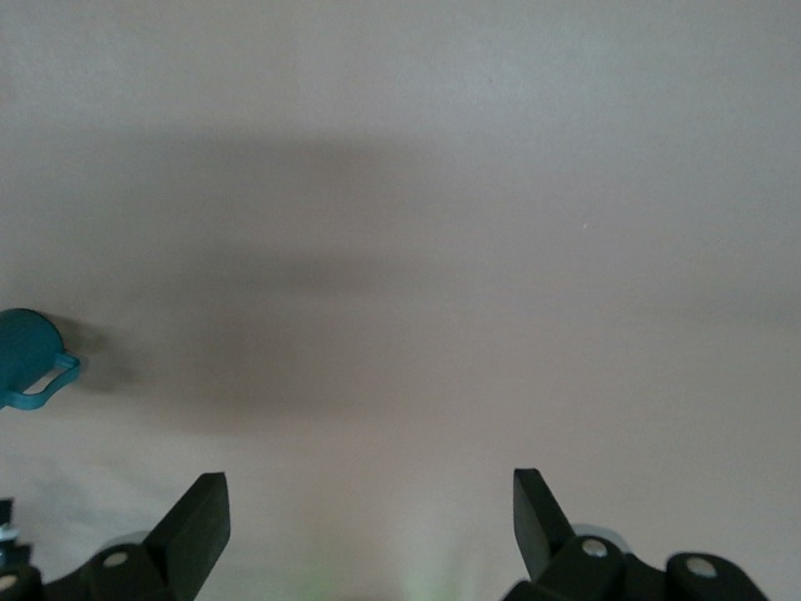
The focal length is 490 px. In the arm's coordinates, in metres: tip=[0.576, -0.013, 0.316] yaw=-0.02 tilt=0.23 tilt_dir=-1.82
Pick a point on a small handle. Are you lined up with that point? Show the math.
Small handle: at (23, 401)
Going straight down, the gripper lands at: (405, 254)
Error right in the picture ≈ -0.341 m
Error up in the picture ≈ -0.111 m
Picture right, in the arm's axes = (cos(yaw), sin(yaw)) = (cos(-0.02), sin(-0.02)) = (1.000, -0.020)
Picture up, in the arm's axes = (-sin(yaw), cos(yaw)) = (0.020, 1.000)
Move = error right × picture right + error up × picture up = -0.341 × (1.000, -0.020) + (-0.111) × (0.020, 1.000) = (-0.343, -0.104) m
New position = tip + move = (0.576, -0.013) + (-0.343, -0.104) = (0.233, -0.117) m
Length of the move = √((-0.343)² + (-0.104)²) = 0.358 m
Lined up (within 0.02 m)? 0.358 ≥ 0.02, so no
